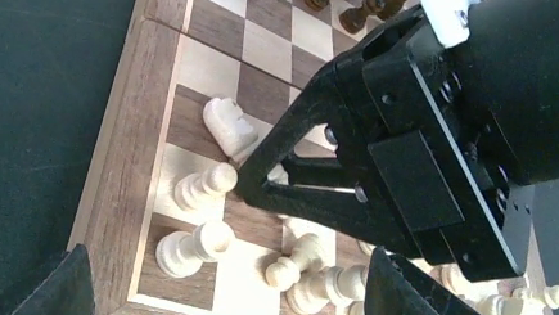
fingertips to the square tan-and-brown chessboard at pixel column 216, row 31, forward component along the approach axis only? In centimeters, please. 16.9 cm
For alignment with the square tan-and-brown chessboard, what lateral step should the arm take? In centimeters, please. left: 0.9 cm
